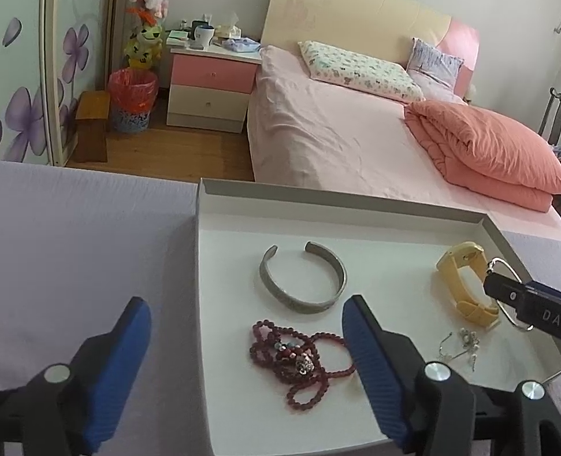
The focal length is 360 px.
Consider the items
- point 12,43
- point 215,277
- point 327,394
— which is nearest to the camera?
point 327,394

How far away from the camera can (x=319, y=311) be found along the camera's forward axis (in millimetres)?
246

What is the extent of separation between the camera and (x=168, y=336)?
0.205 metres

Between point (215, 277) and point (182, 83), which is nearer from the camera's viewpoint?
point (215, 277)

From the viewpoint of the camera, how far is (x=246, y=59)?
164.4 centimetres

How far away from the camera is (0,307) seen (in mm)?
174

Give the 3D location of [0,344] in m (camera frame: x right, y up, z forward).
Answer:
(-0.167, -0.074, 0.158)

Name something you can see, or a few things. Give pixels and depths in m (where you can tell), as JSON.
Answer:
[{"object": "yellow watch", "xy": [466, 281]}, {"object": "dark red bead strand", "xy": [298, 362]}, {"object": "thin silver bangle", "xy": [509, 317]}, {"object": "grey open cuff bracelet", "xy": [303, 278]}, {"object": "white tray", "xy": [342, 214], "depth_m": 0.322}]

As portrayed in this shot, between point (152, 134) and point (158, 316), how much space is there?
5.591 ft

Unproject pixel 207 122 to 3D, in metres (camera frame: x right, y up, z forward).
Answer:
(-0.393, 0.572, 1.842)

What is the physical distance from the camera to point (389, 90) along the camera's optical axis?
168.2 cm

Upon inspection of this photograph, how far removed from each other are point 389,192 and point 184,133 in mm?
1206

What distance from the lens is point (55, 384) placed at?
0.208ft

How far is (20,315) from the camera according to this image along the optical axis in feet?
0.580

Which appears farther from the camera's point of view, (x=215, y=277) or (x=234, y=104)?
(x=234, y=104)

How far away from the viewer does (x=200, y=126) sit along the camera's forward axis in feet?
6.089

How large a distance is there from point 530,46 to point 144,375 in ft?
10.571

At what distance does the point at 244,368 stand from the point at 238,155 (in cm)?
163.4
